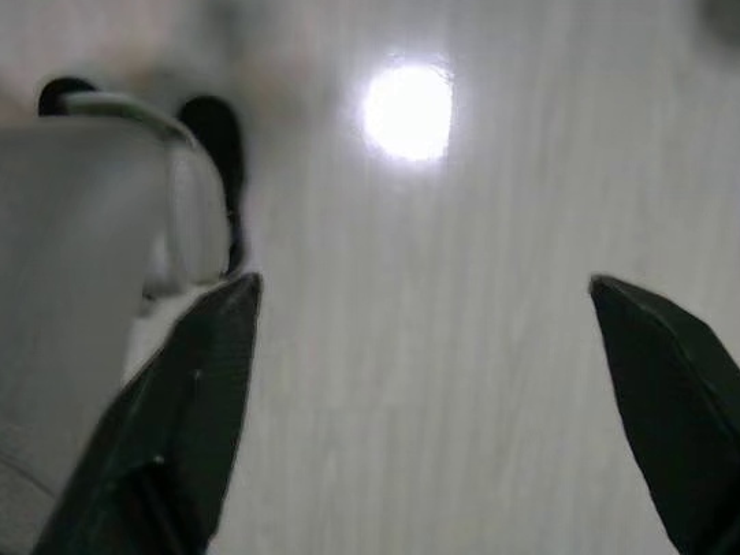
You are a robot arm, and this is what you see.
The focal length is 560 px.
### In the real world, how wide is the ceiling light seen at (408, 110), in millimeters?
94 mm

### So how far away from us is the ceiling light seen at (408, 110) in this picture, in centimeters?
57.3 cm

